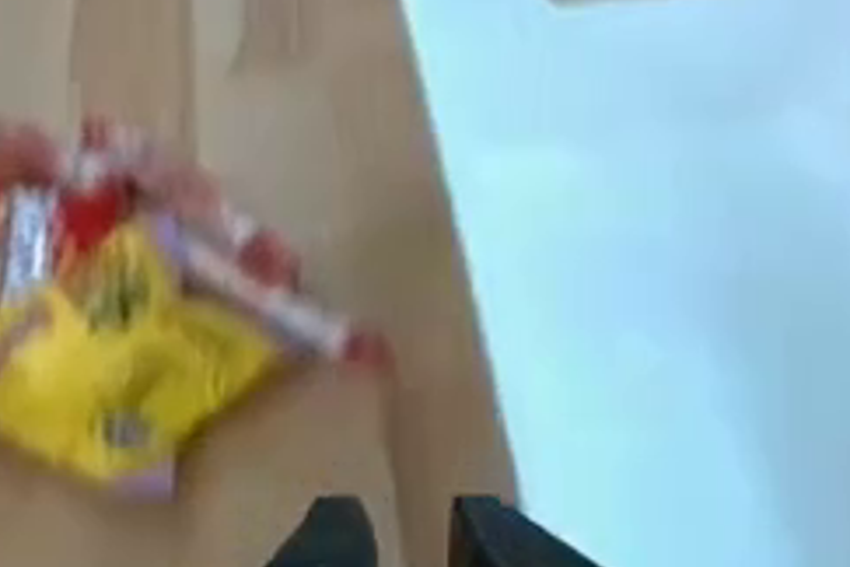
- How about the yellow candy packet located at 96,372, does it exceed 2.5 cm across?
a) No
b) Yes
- b
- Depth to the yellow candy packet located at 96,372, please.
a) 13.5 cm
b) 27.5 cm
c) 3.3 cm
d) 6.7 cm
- b
